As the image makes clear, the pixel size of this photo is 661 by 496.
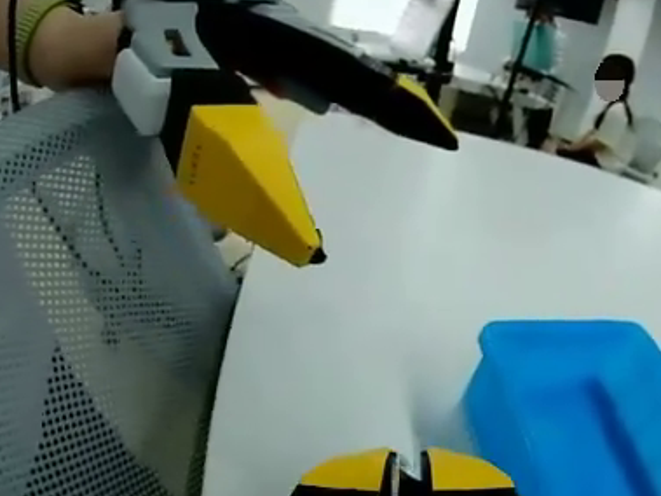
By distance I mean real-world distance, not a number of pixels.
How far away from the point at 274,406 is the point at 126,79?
0.520 ft

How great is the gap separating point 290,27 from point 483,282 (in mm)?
232

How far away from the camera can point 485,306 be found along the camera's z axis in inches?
9.90

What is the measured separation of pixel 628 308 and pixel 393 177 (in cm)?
29.9

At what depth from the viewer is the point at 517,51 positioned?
1.47 metres

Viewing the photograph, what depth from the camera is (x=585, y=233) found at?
37.7 centimetres

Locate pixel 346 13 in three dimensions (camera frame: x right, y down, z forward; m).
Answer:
(0.044, -2.514, 3.383)

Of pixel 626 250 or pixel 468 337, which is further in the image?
pixel 626 250

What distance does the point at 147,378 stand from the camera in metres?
0.17

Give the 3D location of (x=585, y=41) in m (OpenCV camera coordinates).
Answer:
(2.745, -2.488, 2.984)

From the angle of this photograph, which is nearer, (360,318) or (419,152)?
(360,318)

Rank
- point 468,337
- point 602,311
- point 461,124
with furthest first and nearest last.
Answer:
point 461,124 → point 602,311 → point 468,337

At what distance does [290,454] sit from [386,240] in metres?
0.20

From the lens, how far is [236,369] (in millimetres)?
192

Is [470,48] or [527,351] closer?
[527,351]

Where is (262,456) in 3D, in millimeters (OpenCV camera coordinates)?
(-36, 96, 152)

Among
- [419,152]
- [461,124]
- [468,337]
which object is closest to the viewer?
[468,337]

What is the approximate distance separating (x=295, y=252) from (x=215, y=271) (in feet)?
0.55

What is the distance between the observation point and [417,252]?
0.991 ft

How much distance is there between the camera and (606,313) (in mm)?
252

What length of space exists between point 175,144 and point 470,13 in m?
4.33

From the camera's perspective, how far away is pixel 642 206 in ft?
1.70

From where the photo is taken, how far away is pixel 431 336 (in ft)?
0.74
